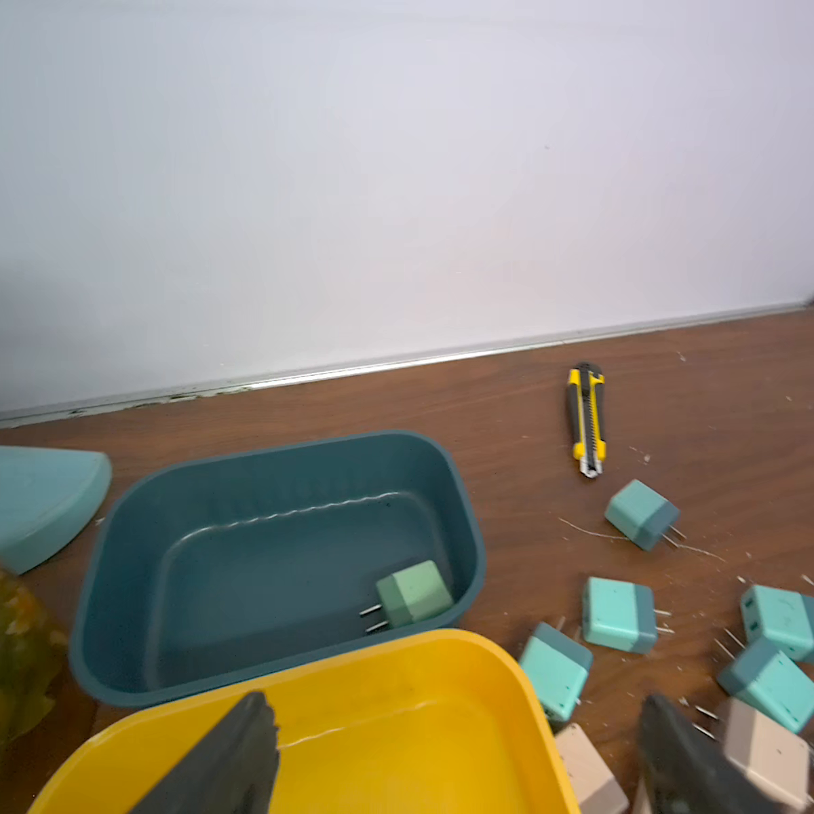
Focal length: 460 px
Operator: Would it be a mistake to describe the teal plug at (553, 659) as being to the left of the teal-blue plug at (762, 680) in this photo?
Robot: no
Operator: Relative to the teal-blue plug at (762, 680), is a rightward gripper move in the camera view a move toward or away from it?
Robot: toward
Operator: Which direction, left or right, would a camera pan that heads toward the teal plug at (553, 659)?
Robot: right
